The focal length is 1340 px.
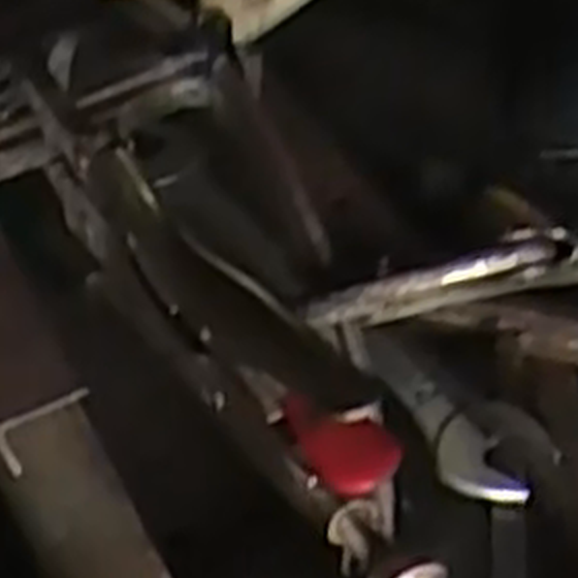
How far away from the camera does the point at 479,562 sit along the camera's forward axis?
403mm

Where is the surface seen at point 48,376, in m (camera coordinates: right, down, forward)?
(-0.060, 0.022, 0.331)

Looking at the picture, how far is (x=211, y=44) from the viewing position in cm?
37.7

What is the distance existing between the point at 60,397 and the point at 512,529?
149mm

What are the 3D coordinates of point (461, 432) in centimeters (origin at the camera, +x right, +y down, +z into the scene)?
(5.3, 4.5, 42.1)

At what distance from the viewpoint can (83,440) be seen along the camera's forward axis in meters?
0.379

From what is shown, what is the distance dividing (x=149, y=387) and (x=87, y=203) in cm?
13.4

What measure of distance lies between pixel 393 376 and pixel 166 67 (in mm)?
129

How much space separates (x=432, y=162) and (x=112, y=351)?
0.150 metres

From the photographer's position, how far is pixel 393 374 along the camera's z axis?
432 mm

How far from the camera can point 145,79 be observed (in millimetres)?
371

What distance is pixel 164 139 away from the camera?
20.51 inches

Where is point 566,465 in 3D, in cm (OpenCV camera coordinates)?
(8.5, 5.4, 42.0)

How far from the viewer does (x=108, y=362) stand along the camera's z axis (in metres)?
0.471

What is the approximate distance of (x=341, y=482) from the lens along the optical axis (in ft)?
0.843

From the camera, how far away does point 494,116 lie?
1.753 ft
